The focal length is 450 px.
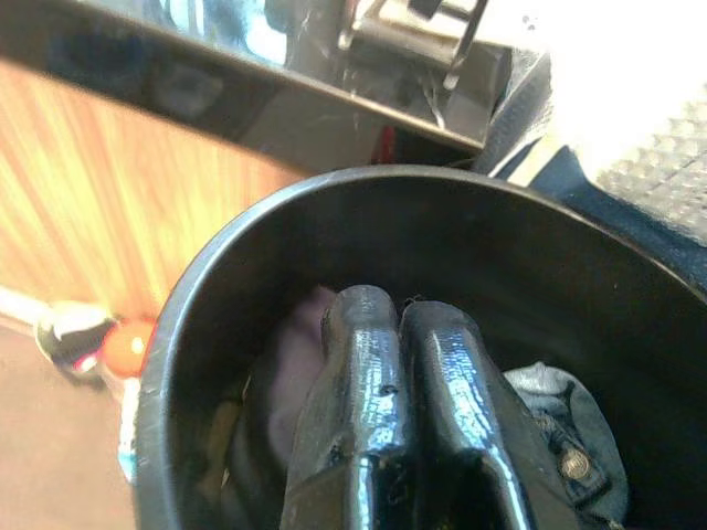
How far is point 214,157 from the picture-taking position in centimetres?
55.4

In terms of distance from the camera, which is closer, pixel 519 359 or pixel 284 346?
pixel 284 346

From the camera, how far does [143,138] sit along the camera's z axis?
0.57 metres

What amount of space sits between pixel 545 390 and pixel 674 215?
151mm

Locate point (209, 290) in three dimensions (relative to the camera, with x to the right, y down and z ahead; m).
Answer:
(-0.060, 0.009, 0.184)

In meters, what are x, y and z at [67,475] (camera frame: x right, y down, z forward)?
(-0.537, 0.388, 0.841)

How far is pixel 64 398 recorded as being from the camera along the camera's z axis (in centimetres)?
89.6

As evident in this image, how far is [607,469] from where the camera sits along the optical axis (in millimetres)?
314

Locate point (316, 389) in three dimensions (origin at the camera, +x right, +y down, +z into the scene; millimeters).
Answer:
(-6, 19, 72)

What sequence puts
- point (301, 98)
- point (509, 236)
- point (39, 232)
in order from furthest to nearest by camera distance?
1. point (39, 232)
2. point (301, 98)
3. point (509, 236)

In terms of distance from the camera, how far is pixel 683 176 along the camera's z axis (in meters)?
0.23

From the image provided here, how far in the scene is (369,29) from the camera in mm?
422

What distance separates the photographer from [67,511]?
81.5cm

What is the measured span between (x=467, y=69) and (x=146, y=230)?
21.05 inches

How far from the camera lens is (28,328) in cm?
92.8

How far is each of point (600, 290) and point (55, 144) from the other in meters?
0.70

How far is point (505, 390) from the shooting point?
0.07 meters

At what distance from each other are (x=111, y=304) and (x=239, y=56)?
0.78 m

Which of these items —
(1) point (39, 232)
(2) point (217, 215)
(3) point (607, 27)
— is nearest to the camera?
(3) point (607, 27)

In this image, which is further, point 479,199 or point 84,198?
point 84,198

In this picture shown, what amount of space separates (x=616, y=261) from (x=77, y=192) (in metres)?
0.74

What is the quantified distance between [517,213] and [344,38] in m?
0.25

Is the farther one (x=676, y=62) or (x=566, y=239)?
(x=566, y=239)
